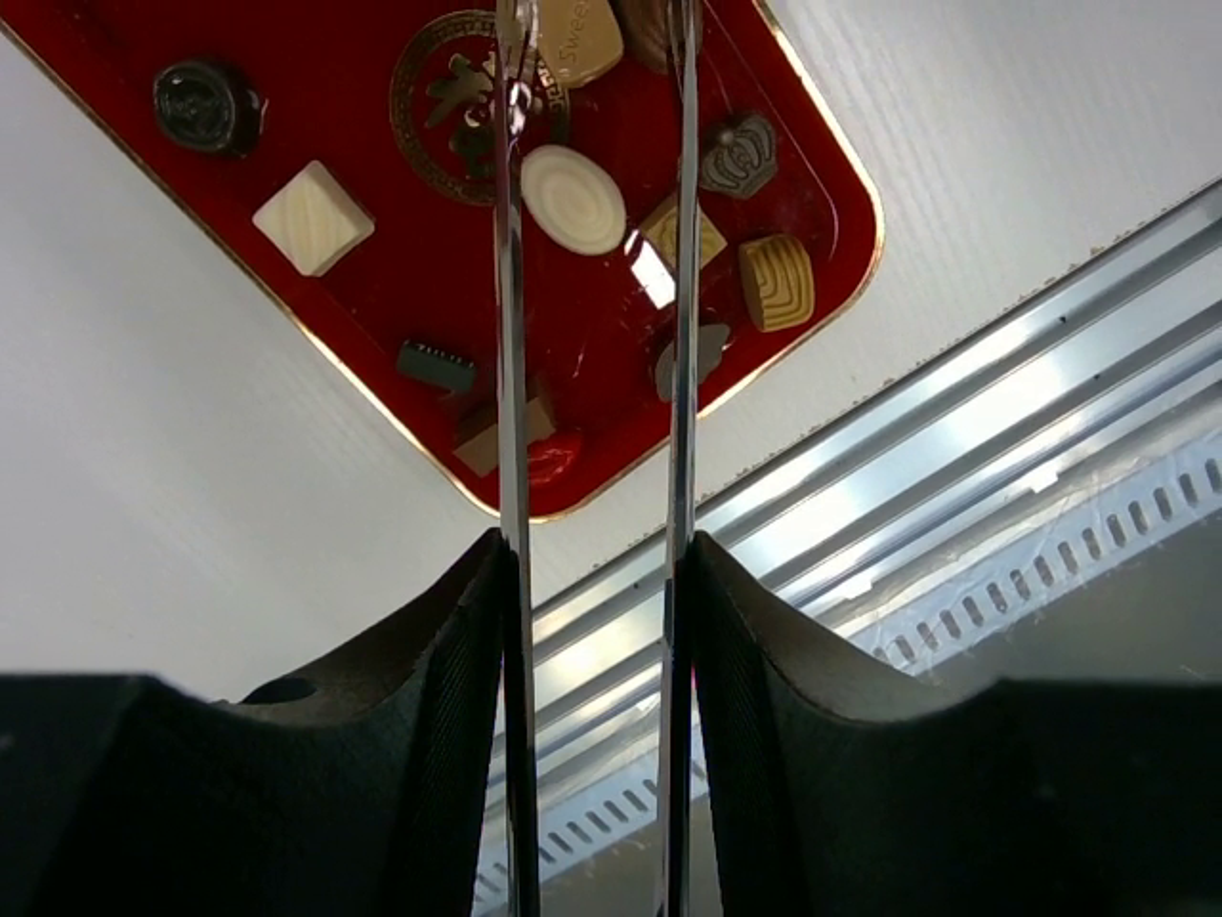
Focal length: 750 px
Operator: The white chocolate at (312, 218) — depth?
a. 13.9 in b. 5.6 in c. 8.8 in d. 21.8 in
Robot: c
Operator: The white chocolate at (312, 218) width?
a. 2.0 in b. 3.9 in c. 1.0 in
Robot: c
